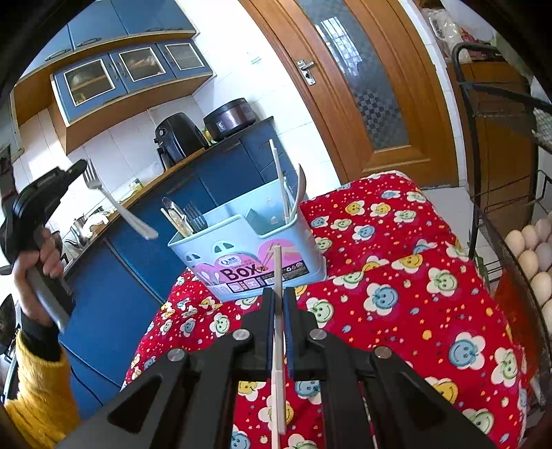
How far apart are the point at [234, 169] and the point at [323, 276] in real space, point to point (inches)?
34.6 in

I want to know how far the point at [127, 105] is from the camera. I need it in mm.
772 mm

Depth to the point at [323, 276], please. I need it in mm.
286 mm

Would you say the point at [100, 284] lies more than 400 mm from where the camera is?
Yes

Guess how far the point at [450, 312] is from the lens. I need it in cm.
14.3 cm

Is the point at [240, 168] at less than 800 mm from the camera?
No

